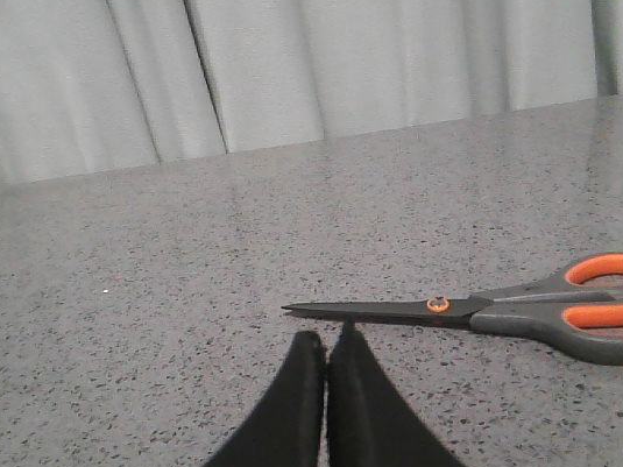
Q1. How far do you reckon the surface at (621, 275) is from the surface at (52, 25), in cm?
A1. 51

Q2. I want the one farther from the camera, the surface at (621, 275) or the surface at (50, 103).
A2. surface at (50, 103)

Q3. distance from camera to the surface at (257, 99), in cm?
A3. 57

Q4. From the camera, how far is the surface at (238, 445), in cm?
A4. 8

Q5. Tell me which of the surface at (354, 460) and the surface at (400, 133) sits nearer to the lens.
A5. surface at (354, 460)

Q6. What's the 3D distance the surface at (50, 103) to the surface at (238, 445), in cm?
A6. 57

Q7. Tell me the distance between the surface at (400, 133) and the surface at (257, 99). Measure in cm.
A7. 15

